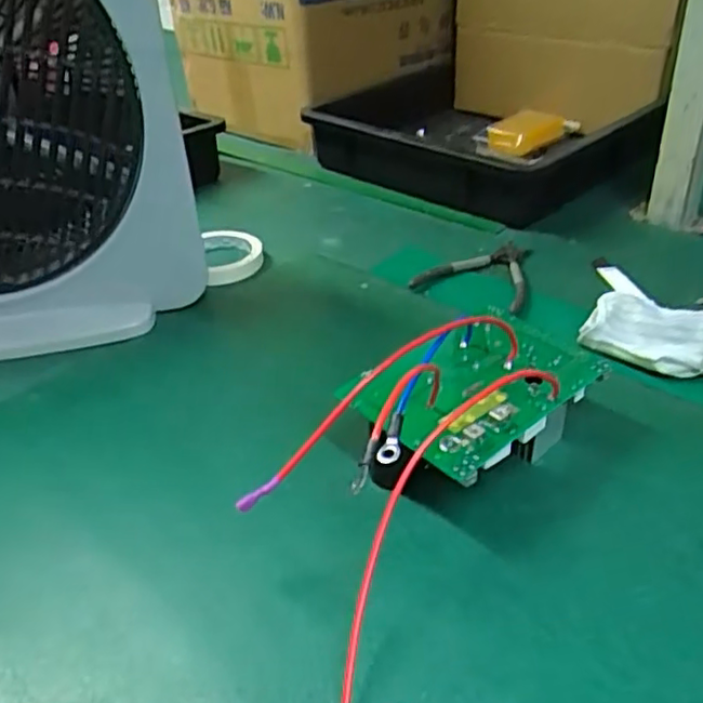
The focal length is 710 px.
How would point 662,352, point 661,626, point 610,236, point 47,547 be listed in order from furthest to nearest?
point 610,236 > point 662,352 > point 47,547 > point 661,626

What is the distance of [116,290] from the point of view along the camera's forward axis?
64.0 centimetres

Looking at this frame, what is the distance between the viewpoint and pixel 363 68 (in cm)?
102.0

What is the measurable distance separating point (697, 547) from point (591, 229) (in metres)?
0.45

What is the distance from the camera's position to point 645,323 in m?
0.57

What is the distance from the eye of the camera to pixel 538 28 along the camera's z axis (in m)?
1.00

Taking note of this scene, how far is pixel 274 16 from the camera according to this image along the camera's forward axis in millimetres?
901

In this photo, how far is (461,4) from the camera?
1.01 metres

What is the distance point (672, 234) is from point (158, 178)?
53.3cm

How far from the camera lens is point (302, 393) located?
541 mm

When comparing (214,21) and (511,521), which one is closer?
(511,521)

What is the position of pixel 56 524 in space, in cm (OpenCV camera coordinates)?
(-18.4, 10.8, 44.2)

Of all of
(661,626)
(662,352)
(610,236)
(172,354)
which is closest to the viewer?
(661,626)

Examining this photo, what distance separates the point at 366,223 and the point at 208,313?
23.9cm

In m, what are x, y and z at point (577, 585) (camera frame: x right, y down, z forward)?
(0.125, 0.130, 0.392)

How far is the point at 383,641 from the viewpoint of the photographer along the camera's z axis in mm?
378

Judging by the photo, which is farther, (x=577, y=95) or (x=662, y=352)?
(x=577, y=95)

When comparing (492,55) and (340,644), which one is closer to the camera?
(340,644)

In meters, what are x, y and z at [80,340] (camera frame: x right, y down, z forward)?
(-0.239, -0.010, 0.623)

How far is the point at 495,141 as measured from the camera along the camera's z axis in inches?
37.70

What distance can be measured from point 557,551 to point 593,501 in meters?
0.05

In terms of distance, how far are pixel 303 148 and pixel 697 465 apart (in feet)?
2.29

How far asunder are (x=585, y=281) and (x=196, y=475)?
1.382ft
